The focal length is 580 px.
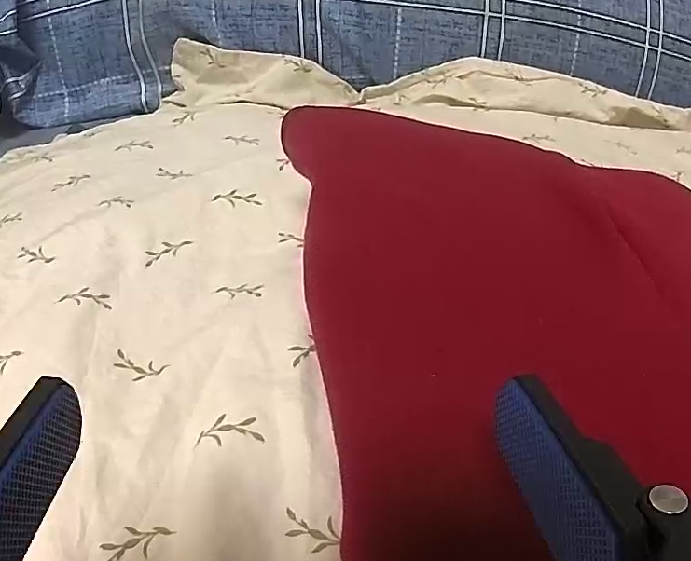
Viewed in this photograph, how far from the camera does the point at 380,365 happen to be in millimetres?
166

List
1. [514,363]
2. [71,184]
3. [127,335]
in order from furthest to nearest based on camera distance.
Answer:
[71,184]
[127,335]
[514,363]

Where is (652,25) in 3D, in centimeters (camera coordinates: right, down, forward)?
(27.9, -21.5, 42.3)

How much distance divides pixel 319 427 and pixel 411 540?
77mm

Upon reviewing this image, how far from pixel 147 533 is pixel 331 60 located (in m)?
0.376

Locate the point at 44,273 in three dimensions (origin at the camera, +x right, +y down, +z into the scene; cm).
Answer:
(-14.6, -0.1, 25.4)

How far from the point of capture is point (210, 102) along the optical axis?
42.8cm

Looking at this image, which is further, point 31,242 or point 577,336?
point 31,242

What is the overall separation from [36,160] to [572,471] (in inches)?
14.72

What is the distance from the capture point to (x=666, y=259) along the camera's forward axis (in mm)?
199

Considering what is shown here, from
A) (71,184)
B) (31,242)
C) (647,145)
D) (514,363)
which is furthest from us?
(647,145)

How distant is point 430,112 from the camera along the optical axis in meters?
0.410

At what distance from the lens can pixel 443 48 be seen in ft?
1.418

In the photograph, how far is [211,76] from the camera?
427mm

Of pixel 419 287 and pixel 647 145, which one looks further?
pixel 647 145

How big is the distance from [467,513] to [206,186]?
0.239 meters

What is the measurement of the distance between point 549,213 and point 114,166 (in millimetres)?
258

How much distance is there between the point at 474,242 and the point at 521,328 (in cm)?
3.8

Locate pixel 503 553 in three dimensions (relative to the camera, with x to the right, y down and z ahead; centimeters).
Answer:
(4.0, 6.7, 12.7)

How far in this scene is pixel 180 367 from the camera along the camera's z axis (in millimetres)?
219

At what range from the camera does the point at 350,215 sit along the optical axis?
0.207 m

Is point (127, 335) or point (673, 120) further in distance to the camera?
point (673, 120)

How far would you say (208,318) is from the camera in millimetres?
241
